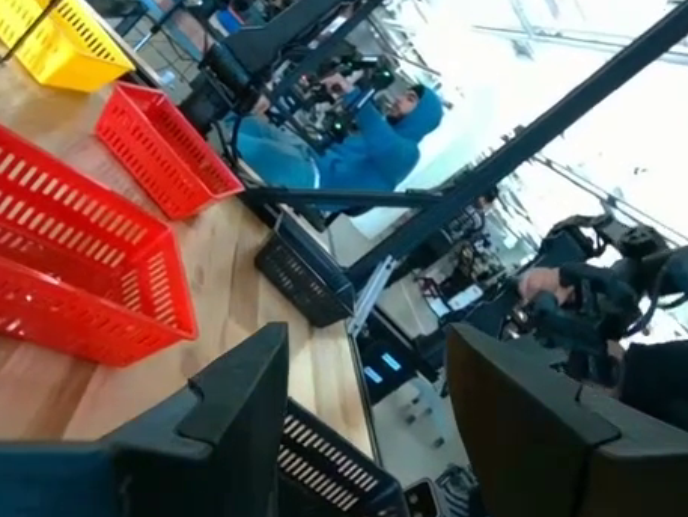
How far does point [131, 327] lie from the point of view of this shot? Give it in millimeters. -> 281 millimeters
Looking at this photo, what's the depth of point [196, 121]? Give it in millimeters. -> 715 millimeters
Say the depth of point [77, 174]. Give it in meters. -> 0.314 meters
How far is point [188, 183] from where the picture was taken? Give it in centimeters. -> 50.3 centimeters
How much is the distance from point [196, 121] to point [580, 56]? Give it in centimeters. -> 339.2 centimeters
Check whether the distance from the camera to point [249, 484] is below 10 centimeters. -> yep
